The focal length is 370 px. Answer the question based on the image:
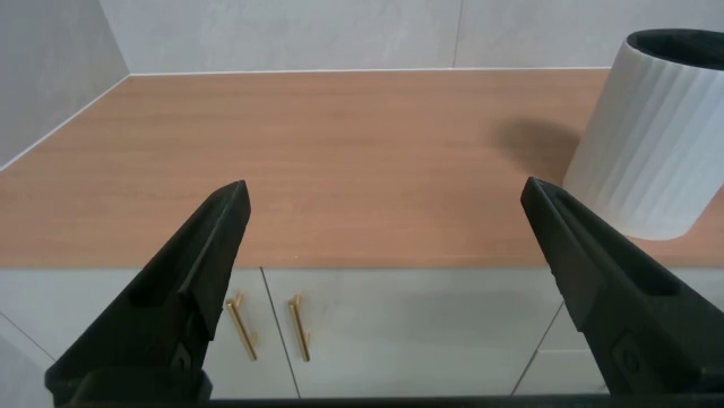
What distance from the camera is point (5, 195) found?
20.87 inches

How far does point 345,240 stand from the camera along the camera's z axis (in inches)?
17.85

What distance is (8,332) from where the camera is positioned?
53.8 cm

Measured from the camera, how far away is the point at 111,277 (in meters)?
0.43

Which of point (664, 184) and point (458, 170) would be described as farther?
point (458, 170)

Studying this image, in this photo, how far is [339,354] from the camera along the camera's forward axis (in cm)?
60.6

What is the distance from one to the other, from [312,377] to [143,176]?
1.485ft

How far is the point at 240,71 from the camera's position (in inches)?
35.28

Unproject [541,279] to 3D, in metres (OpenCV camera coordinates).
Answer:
(0.220, 0.087, 0.450)

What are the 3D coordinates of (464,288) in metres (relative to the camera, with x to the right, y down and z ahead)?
(0.129, 0.101, 0.465)

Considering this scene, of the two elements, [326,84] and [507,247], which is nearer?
[507,247]

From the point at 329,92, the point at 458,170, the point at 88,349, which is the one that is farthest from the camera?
the point at 329,92

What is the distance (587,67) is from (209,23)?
91.3cm

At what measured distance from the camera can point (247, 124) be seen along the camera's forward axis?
27.10 inches

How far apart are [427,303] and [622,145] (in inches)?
11.70

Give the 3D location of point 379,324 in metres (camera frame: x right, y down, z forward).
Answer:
(0.025, 0.169, 0.535)

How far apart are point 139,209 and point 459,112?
57.5 centimetres

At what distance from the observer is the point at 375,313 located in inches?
20.06

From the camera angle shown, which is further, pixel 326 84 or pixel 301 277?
pixel 326 84

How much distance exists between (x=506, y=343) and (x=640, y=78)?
41.6 centimetres

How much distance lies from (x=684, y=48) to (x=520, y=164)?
0.763 ft

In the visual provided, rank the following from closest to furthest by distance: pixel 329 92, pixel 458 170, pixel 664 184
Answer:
pixel 664 184, pixel 458 170, pixel 329 92

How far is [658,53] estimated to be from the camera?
0.41 metres
